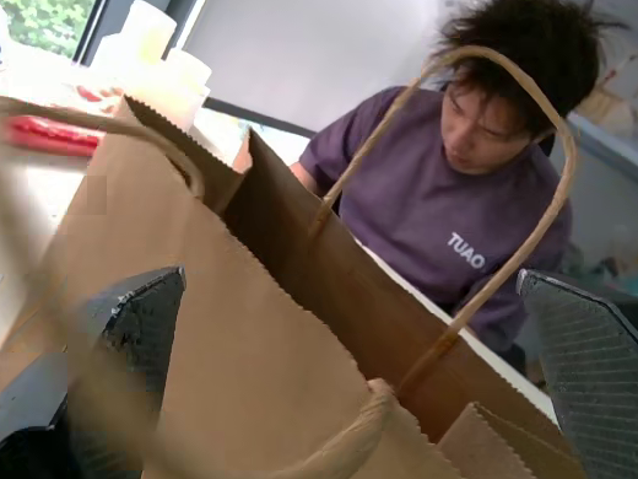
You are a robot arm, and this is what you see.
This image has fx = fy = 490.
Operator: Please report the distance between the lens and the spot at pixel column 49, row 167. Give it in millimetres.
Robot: 404mm
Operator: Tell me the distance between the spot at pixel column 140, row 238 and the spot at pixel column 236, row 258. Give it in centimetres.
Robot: 4.3cm
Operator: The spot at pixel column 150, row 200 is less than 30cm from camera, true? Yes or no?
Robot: Yes
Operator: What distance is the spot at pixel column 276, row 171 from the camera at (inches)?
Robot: 9.9in
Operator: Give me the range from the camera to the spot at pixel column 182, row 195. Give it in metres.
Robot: 0.169m
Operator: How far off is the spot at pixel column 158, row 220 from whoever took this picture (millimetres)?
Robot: 171mm
